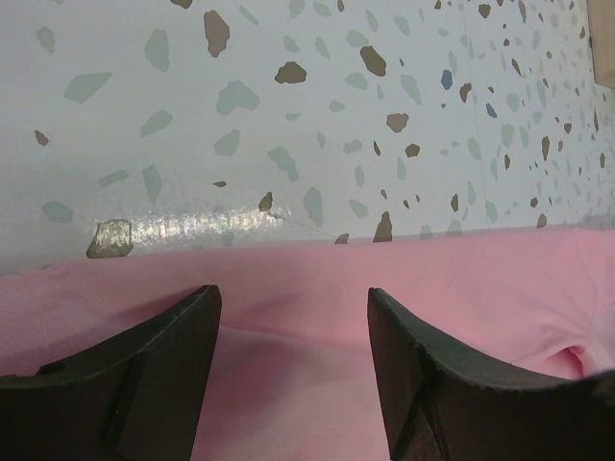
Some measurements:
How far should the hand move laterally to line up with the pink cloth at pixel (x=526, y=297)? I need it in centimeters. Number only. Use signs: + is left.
-17.4
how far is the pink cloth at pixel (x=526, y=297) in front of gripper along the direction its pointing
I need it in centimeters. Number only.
7.4
